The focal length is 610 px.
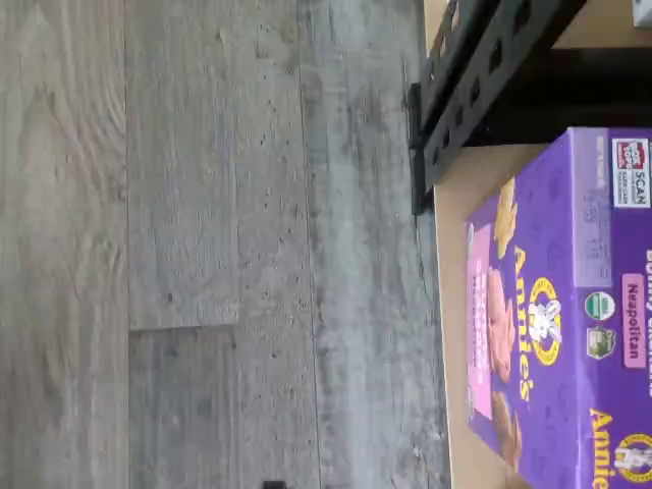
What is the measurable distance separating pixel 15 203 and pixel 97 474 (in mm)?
223

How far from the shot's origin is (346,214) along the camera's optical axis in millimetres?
491

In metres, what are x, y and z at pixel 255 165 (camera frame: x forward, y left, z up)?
(0.498, 0.065, 0.073)

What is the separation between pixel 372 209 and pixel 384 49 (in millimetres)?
135

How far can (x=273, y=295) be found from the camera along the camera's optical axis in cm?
48.3

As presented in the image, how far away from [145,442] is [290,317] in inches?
5.71

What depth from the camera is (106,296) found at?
48.6 cm

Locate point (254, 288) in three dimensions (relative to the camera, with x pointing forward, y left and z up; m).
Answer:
(0.484, 0.064, -0.026)

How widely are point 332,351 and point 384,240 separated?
0.096m

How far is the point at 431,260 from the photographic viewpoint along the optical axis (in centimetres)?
48.2

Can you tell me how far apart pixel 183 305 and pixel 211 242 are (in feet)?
0.175

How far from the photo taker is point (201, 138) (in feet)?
1.650

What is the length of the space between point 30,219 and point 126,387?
0.156 m

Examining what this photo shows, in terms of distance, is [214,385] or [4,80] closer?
[214,385]

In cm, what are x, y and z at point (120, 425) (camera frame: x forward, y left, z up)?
(47.3, 16.4, -13.0)

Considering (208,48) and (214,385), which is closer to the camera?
(214,385)

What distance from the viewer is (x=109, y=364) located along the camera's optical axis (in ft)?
1.571

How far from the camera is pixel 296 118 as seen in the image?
0.503 metres

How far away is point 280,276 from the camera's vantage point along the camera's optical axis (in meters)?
0.485

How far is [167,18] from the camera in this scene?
1.703 feet
